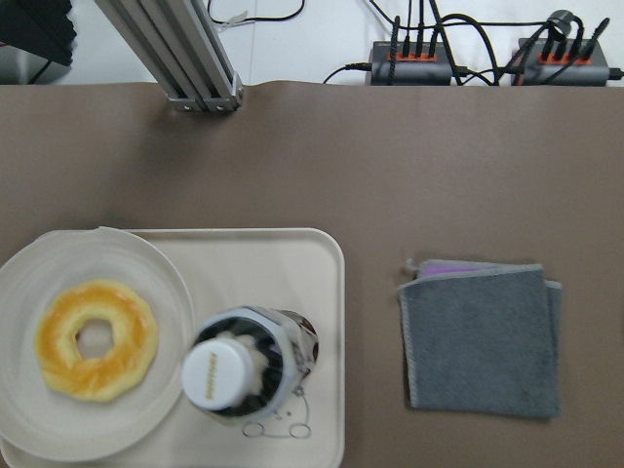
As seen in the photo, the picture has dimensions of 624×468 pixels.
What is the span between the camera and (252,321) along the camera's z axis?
238 millimetres

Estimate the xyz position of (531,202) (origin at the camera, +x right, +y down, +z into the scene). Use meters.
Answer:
(0.198, -0.027, 0.408)

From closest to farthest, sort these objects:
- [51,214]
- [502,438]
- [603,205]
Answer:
[502,438] → [603,205] → [51,214]

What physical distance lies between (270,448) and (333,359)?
0.301 feet

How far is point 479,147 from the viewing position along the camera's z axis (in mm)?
422

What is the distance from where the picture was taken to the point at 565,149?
415 mm

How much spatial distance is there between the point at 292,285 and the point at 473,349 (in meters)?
0.165

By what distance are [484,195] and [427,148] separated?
68 mm

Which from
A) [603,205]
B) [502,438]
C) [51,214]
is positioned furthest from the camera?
[51,214]

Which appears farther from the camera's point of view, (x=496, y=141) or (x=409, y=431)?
(x=496, y=141)

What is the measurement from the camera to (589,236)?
1.306 feet

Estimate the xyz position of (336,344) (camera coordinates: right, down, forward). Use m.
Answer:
(0.021, 0.099, 0.396)

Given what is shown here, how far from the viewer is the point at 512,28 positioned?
0.549 m

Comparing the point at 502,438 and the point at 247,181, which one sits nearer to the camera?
the point at 502,438

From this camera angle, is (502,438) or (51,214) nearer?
(502,438)

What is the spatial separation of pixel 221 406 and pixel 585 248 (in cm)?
34.9

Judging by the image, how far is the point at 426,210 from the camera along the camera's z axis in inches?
16.34

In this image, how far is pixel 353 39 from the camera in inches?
22.35

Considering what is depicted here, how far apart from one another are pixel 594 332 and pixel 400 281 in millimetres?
168

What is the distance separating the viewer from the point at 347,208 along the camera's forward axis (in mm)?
421

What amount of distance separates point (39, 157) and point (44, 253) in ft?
0.369

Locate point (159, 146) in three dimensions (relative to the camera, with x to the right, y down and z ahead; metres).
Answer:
(-0.153, -0.086, 0.449)

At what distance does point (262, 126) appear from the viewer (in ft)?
1.457
